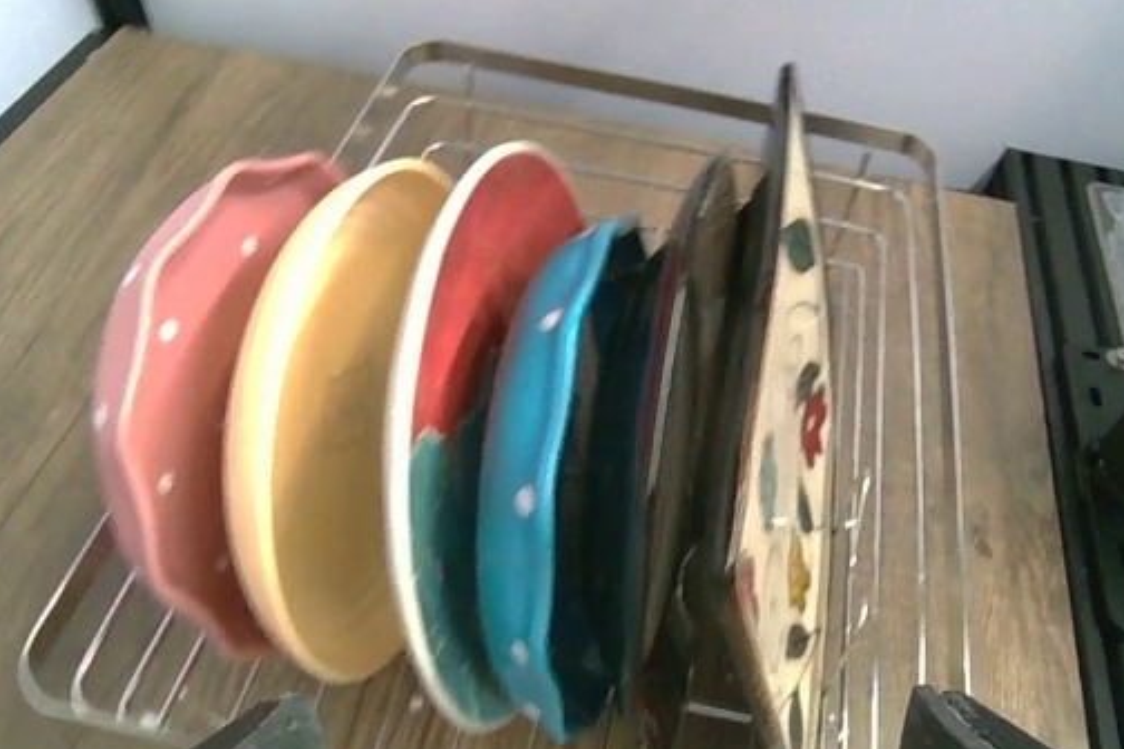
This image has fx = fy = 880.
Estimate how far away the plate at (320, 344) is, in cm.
28.5
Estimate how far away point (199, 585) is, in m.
0.290
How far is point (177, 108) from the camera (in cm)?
62.3
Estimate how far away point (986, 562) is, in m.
0.461
